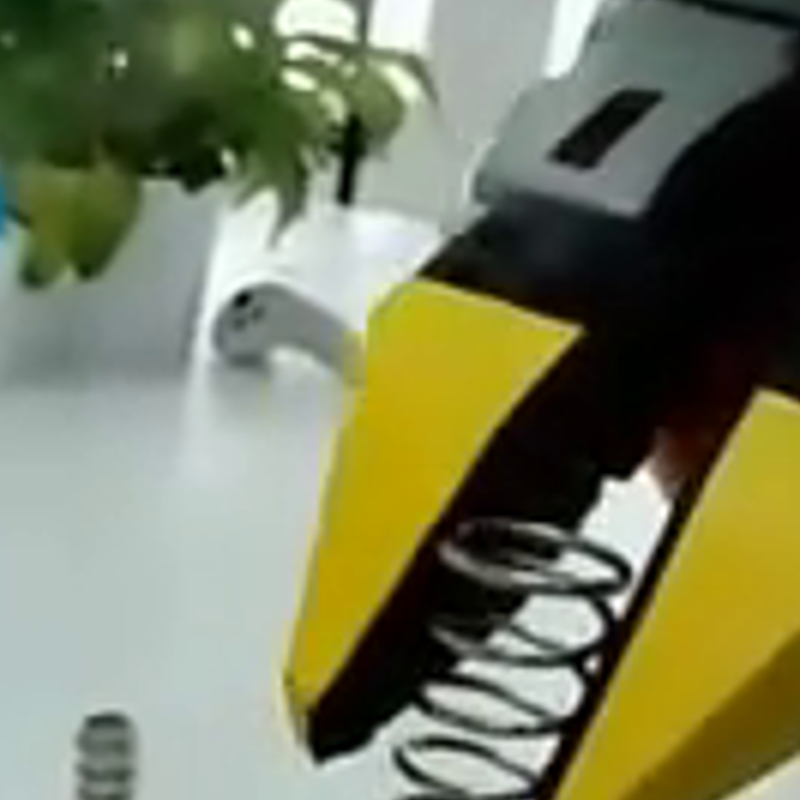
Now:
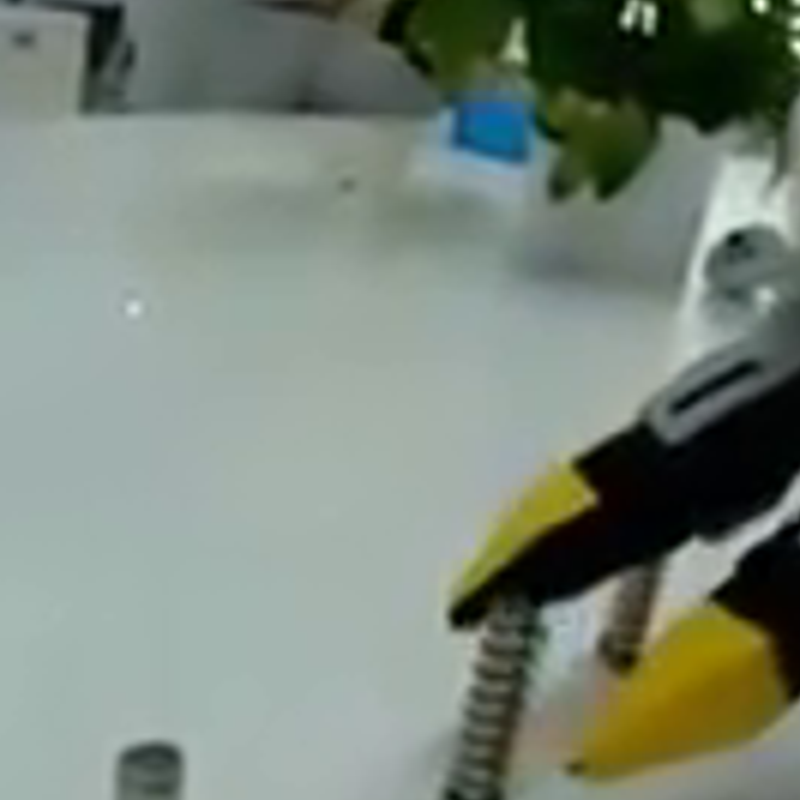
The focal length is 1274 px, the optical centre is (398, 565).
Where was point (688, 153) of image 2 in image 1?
[176, 215]
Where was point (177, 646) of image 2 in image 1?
out of view
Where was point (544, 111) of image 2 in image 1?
[11, 191]
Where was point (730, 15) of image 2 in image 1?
[208, 54]
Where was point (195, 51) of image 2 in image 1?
out of view
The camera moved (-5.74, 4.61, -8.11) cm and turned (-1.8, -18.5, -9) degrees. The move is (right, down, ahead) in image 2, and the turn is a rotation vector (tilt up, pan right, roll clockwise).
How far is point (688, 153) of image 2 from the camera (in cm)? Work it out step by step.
Same point in image 1: (176, 215)
Lens distortion: too large to triangulate
Depth ≈ 88.3 cm
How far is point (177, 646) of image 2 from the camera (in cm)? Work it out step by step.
Same point in image 1: out of view, so can't triangulate
Depth ≈ 35.8 cm
